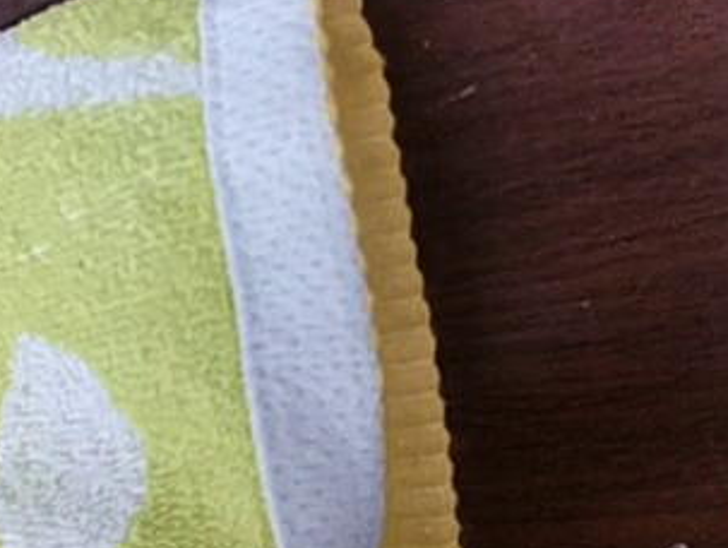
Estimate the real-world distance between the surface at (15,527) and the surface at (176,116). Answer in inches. 2.6
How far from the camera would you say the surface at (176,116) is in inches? 3.9
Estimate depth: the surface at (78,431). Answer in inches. 4.3
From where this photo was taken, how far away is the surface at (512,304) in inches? 4.1
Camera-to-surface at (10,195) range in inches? 4.4
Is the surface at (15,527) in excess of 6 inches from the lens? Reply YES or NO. NO
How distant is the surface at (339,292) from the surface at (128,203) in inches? 1.3
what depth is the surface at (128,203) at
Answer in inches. 4.1
